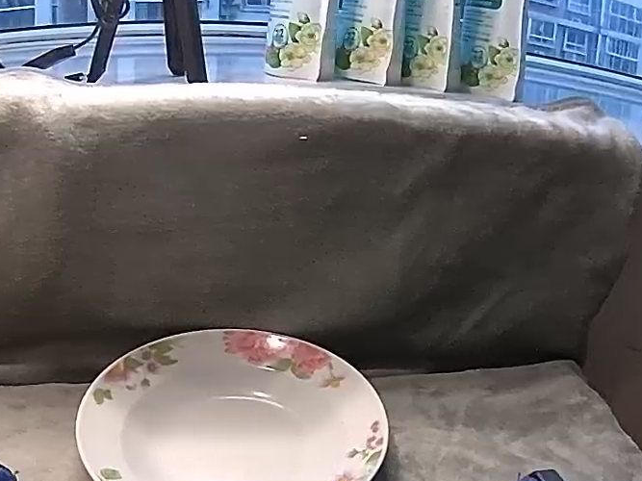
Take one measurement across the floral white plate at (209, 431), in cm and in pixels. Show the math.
Actual size ≈ 17.9 cm
Opposite edges: (76, 431), (387, 431)
Size in pixels = 387 − 76 = 311 px
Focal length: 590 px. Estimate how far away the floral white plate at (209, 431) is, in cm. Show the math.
Depth = focal length × actual size ÷ size in pixels = 590 × 17.9 ÷ 311 = 34.0 cm
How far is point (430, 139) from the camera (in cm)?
36.1
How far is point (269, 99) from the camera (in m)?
0.353
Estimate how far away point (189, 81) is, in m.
0.412
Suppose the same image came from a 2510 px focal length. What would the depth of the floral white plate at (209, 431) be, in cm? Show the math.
Depth = focal length × actual size ÷ size in pixels = 2510 × 17.9 ÷ 311 = 144.5 cm
